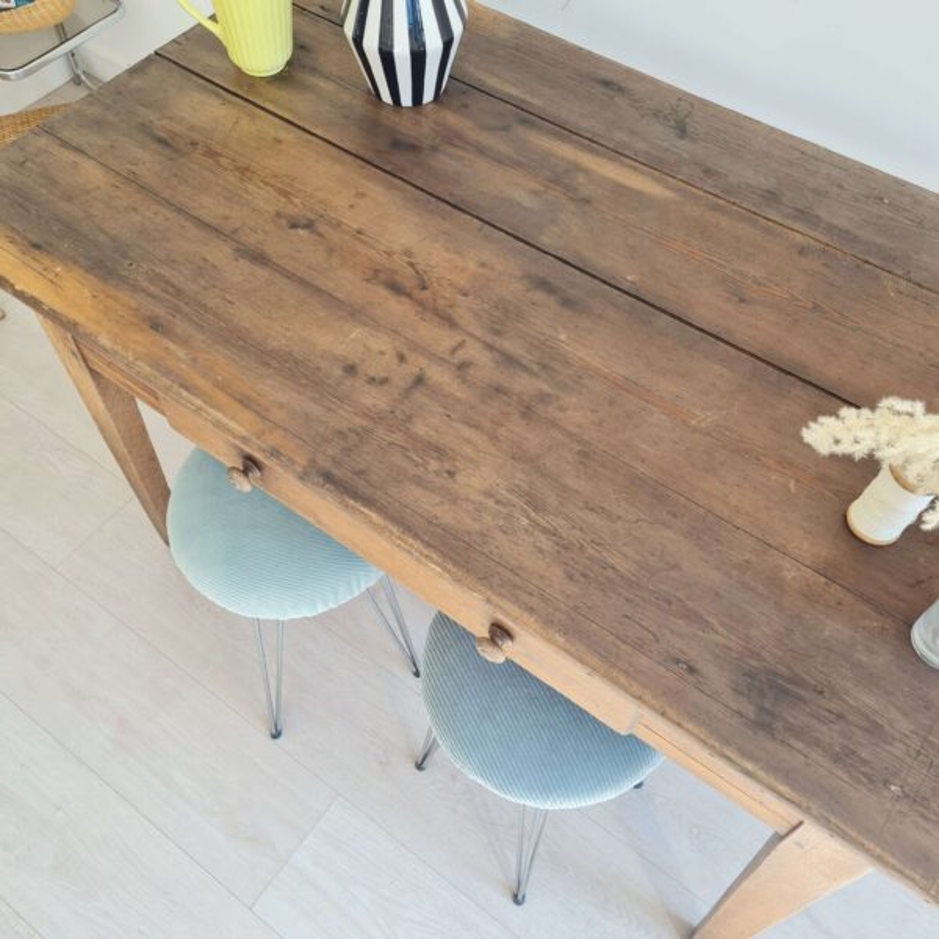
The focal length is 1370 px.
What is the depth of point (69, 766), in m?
2.327
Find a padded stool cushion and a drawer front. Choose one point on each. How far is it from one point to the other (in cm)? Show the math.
Padded stool cushion: pixel (521, 730), depth ≈ 187.2 cm
Drawer front: pixel (417, 575), depth ≈ 175.6 cm
Offset across the image ≈ 26.0 cm
Depth offset = 187.2 - 175.6 = 11.6 cm
Straight-line distance = √(offset across the image² + depth offset²) = √(26.0² + 11.6²) = 28.5 cm
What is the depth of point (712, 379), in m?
1.749
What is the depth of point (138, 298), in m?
1.791
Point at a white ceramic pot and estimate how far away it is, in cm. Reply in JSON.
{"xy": [885, 509], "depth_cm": 158.2}
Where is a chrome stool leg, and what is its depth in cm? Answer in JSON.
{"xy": [277, 679], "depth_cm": 230.0}
